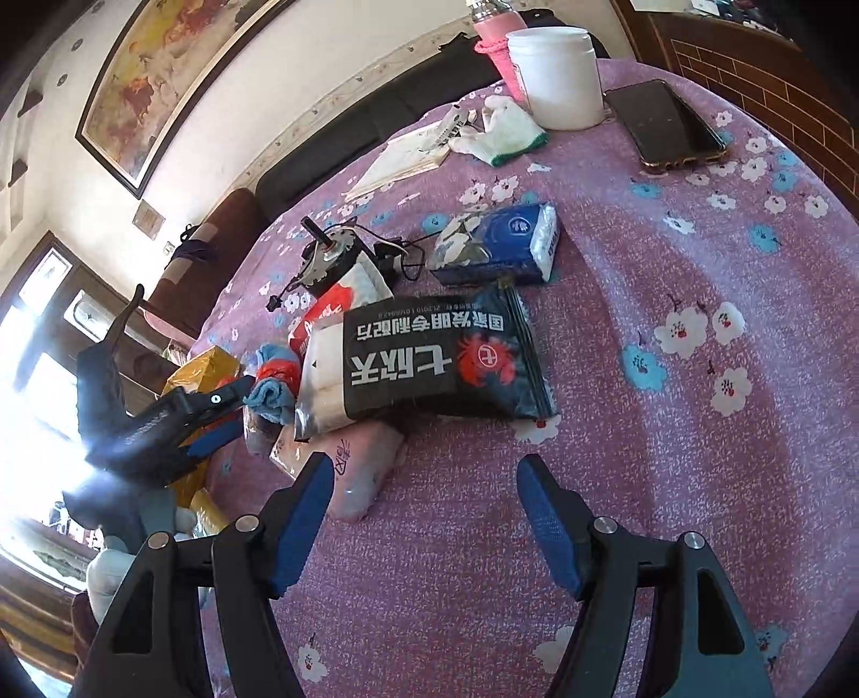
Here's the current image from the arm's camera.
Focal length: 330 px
Prompt: With the blue tissue pack as the fixed target, is the black snack bag at column 443, row 355 moved down or up in the image?
Response: up

Prompt: Would the black snack bag at column 443, row 355 turn out too wide for fingers spreading to 4 cm?
Response: yes

